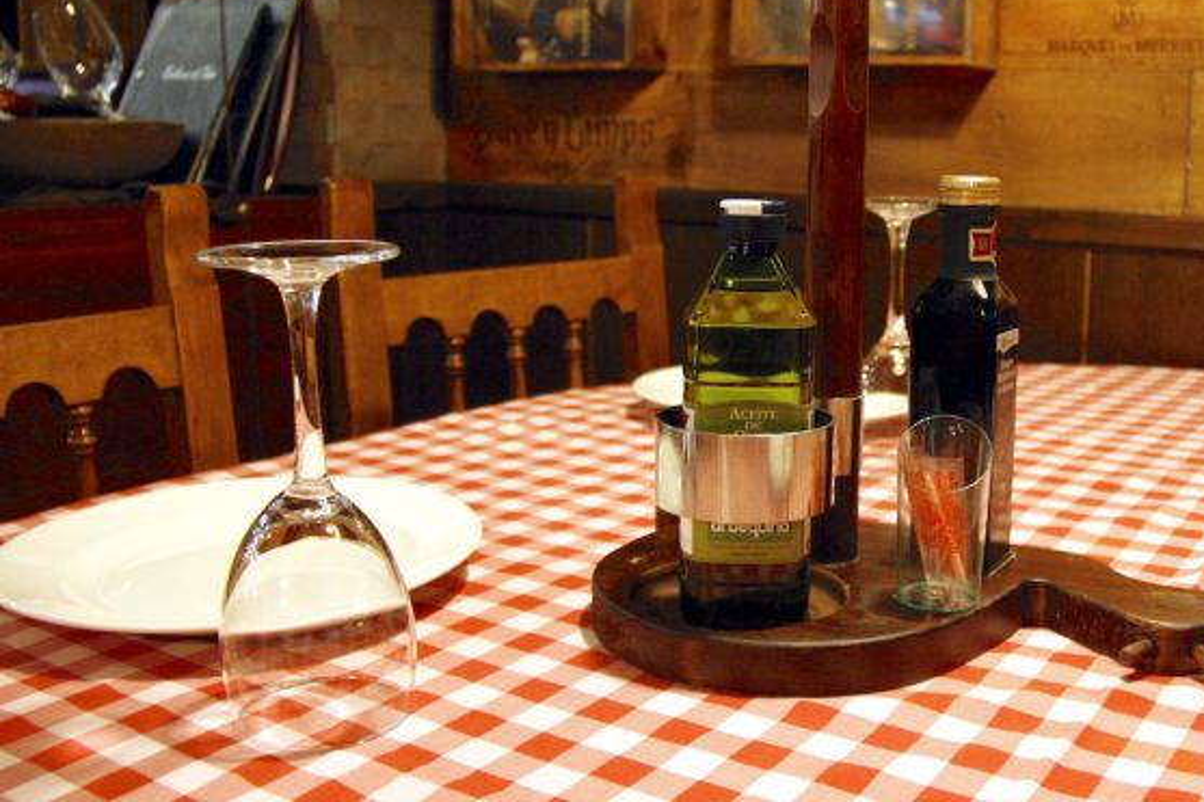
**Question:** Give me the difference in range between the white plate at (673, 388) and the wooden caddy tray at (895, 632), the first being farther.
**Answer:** approx. 0.67 metres

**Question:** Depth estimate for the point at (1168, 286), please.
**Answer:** approx. 2.48 metres

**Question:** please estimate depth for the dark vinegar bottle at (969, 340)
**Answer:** approx. 1.18 metres

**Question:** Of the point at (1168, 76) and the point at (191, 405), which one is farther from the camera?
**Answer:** the point at (1168, 76)

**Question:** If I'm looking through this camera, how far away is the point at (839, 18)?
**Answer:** approx. 1.20 metres

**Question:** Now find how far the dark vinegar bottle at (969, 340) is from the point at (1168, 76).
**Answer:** approx. 1.33 metres

